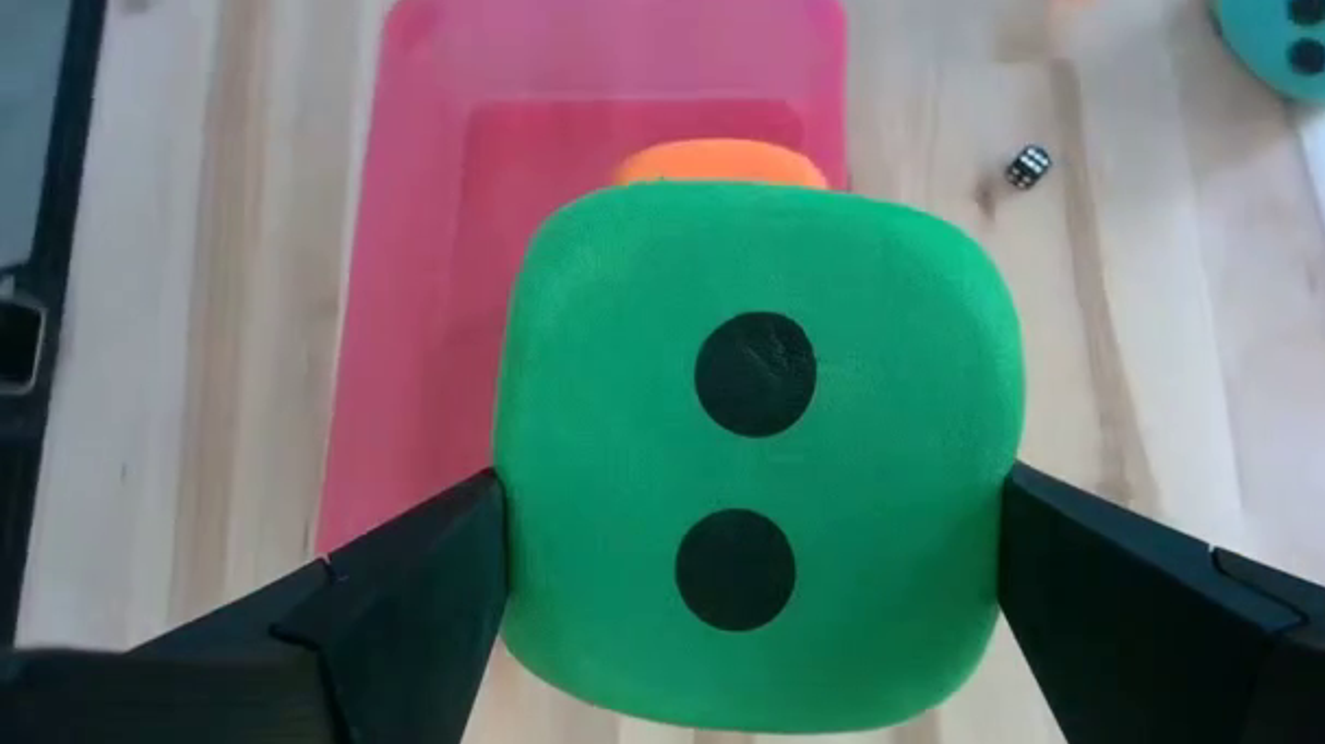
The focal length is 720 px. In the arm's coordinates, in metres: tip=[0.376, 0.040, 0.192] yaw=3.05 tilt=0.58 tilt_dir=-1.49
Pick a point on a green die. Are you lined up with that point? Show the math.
Green die: pixel (758, 422)
Where the gripper would land: (762, 503)
Gap right in the image ≈ 0.000 m
Gap up in the image ≈ 0.010 m
Image right, in the arm's axes = (cos(yaw), sin(yaw)) = (cos(3.05), sin(3.05)) = (-0.996, 0.091)
Image up, in the arm's axes = (-sin(yaw), cos(yaw)) = (-0.091, -0.996)
Move = gap right × image right + gap up × image up = 0.000 × (-0.996, 0.091) + 0.010 × (-0.091, -0.996) = (-0.001, -0.010) m
New position = tip + move = (0.376, 0.040) + (-0.001, -0.010) = (0.375, 0.030) m
Distance to move = √((-0.001)² + (-0.010)²) = 0.010 m
Lined up (within 0.02 m)? 0.010 < 0.02, so yes
